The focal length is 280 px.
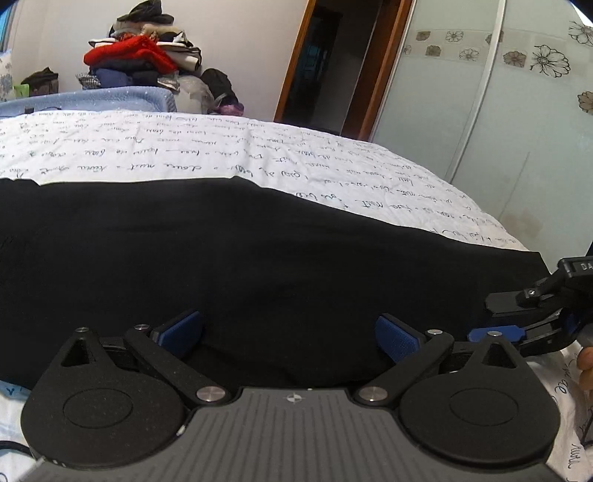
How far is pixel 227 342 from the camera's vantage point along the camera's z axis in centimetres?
13.6

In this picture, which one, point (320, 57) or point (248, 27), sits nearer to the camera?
point (248, 27)

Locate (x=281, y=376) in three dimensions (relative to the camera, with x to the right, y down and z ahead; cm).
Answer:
(-0.6, 6.3, 12.8)

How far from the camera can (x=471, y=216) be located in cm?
45.8

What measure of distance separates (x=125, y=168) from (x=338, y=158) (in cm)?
39.0

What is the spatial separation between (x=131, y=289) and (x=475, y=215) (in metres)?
0.584

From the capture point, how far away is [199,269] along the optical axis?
0.176m

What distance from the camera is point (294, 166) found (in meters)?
0.399

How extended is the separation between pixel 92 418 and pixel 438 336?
110mm

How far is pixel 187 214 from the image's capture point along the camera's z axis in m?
0.218

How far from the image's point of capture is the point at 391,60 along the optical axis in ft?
4.232

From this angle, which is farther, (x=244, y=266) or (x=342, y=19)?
(x=342, y=19)

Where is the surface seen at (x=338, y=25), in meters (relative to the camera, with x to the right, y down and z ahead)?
(0.627, -3.145, 2.928)

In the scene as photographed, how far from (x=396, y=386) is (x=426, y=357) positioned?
0.061 ft

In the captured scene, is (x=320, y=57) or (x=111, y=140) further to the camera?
(x=320, y=57)

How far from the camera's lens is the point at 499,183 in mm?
715

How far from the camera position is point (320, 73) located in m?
3.358

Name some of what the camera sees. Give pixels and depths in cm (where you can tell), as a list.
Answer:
- blue blanket (93, 98): 76.0 cm
- black pants (259, 260): 19.9 cm
- doorway (326, 63): 329.1 cm
- floral glass wardrobe door (500, 111)
- red garment (141, 56): 122.4 cm
